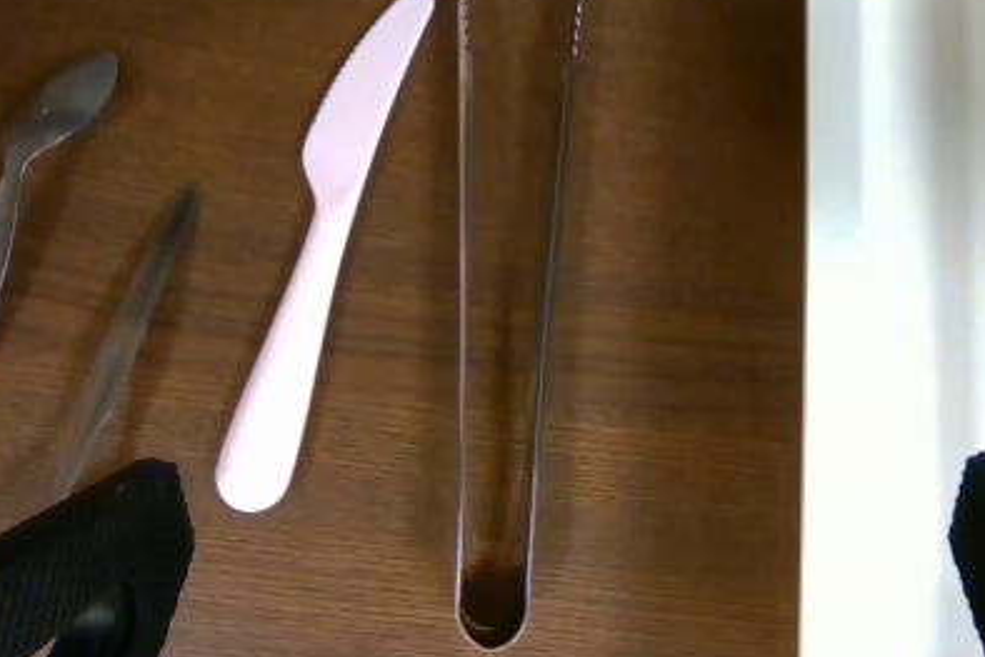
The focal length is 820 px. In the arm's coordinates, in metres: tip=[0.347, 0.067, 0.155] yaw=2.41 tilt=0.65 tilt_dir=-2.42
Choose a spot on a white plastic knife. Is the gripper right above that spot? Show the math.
White plastic knife: at (328, 238)
Going straight down, the gripper lands at: (525, 418)
Error right in the image ~ -0.064 m
Error up in the image ~ 0.054 m
Image right, in the arm's axes = (cos(yaw), sin(yaw)) = (cos(2.41), sin(2.41)) = (-0.744, 0.668)
Image up, in the arm's axes = (-sin(yaw), cos(yaw)) = (-0.668, -0.744)
Move = error right * image right + error up * image up = -0.064 * (-0.744, 0.668) + 0.054 * (-0.668, -0.744) = (0.012, -0.083) m
New position = tip + move = (0.347, 0.067) + (0.012, -0.083) = (0.359, -0.016) m
Length of the move = sqrt(0.012**2 + (-0.083)**2) = 0.084 m
Lined up (within 0.02 m)? 0.084 >= 0.02, so no
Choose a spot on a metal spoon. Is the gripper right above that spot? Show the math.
Metal spoon: at (6, 238)
Going straight down, the gripper lands at: (525, 418)
Error right in the image ~ -0.161 m
Error up in the image ~ 0.052 m
Image right, in the arm's axes = (cos(yaw), sin(yaw)) = (cos(2.41), sin(2.41)) = (-0.744, 0.668)
Image up, in the arm's axes = (-sin(yaw), cos(yaw)) = (-0.668, -0.744)
Move = error right * image right + error up * image up = -0.161 * (-0.744, 0.668) + 0.052 * (-0.668, -0.744) = (0.085, -0.146) m
New position = tip + move = (0.347, 0.067) + (0.085, -0.146) = (0.432, -0.079) m
Length of the move = sqrt(0.085**2 + (-0.146)**2) = 0.169 m
Lined up (within 0.02 m)? 0.169 >= 0.02, so no
